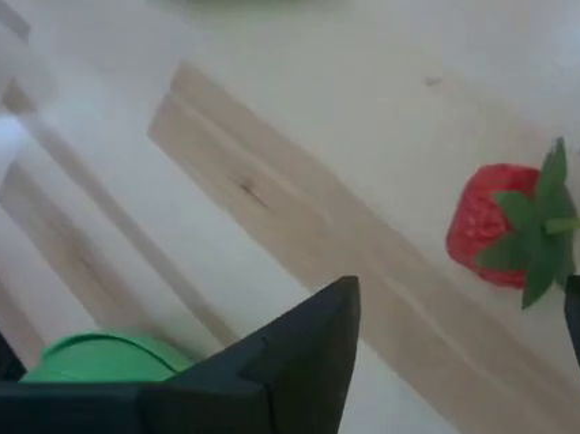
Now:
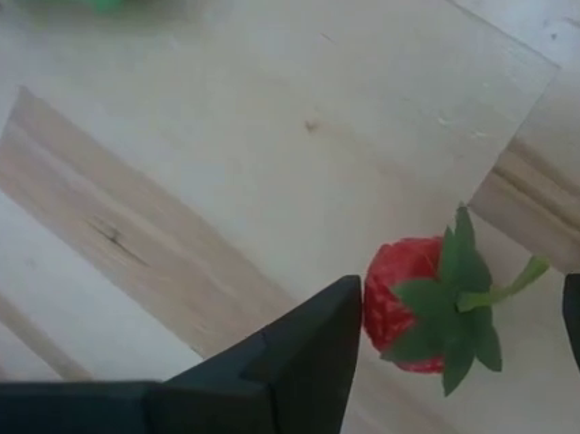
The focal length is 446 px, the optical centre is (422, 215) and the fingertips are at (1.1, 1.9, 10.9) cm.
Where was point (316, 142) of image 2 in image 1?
[435, 96]
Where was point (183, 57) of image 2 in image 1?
[323, 28]
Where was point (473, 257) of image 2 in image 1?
[562, 191]
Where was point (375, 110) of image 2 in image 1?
[493, 66]
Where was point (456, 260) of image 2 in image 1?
[547, 191]
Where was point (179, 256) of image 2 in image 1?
[300, 201]
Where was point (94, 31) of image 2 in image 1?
[248, 10]
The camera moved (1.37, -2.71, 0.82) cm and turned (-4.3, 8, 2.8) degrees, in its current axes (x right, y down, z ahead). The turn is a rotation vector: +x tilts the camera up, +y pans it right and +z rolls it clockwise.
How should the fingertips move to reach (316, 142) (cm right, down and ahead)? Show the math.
Match in image 1: (435, 96)
Lens distortion: small
Corrected for the turn = (435, 96) rotated by (4.3, -8, -2.8) degrees = (365, 59)
Parallax in y = 59 - 142 = -83 px
Pixels from centre = 59 - 215 = -156 px
Depth = (focal length * move down - pixels from centre * move ahead) / parallax = (446 * (-2.71) - (-156) * 0.82) / (-83) = (-1208.66 - (-127.92)) / (-83) = -1080.74 / (-83) = 13.0 cm
Right of the camera = (x - centre x) * depth / focal length = (316 - 422) * 13.0 / 446 = -3.1 cm
Down from the camera = (y - centre y) * depth / focal length = (142 - 215) * 13.0 / 446 = -2.1 cm
Offset = (right, down, depth) - fingertips = (-3.1, -2.1, 13.0) - (1.1, 1.9, 10.9) = (-4.2, -4.0, 2.1) cm
Would the fingertips close on that exact spot? no
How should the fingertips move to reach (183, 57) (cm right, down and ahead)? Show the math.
Match in image 1: (323, 28)
Lens distortion: small
Corrected for the turn = (323, 28) rotated by (4.3, -8, -2.8) degrees = (239, -15)
Parallax in y = -15 - 57 = -72 px
Pixels from centre = -15 - 215 = -230 px
Depth = (focal length * move down - pixels from centre * move ahead) / parallax = (446 * (-2.71) - (-230) * 0.82) / (-72) = (-1208.66 - (-188.6)) / (-72) = -1020.06 / (-72) = 14.2 cm
Right of the camera = (x - centre x) * depth / focal length = (183 - 422) * 14.2 / 446 = -7.6 cm
Down from the camera = (y - centre y) * depth / focal length = (57 - 215) * 14.2 / 446 = -5.0 cm
Offset = (right, down, depth) - fingertips = (-7.6, -5.0, 14.2) - (1.1, 1.9, 10.9) = (-8.7, -6.9, 3.3) cm
Would the fingertips close on that exact spot? no
